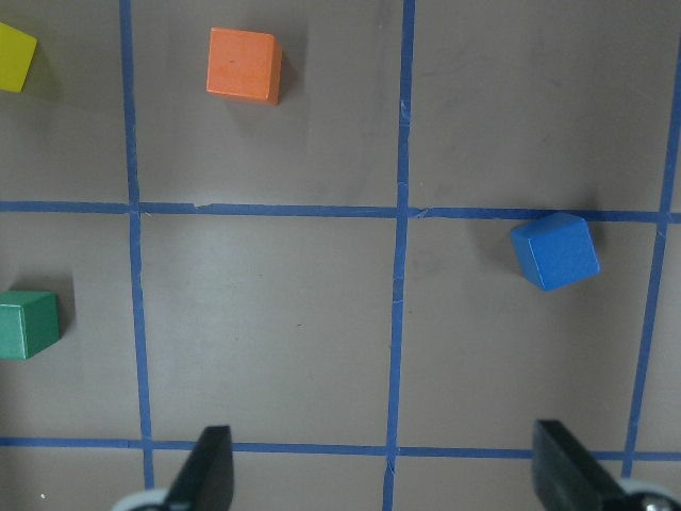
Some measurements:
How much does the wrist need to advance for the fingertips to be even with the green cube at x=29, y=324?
26.7 centimeters

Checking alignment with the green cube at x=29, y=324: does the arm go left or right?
left

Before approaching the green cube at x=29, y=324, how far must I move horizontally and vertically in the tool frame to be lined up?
left: 28.6 centimeters / down: 3.2 centimeters

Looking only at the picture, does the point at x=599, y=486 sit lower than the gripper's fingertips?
yes

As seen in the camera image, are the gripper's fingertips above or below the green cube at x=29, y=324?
below

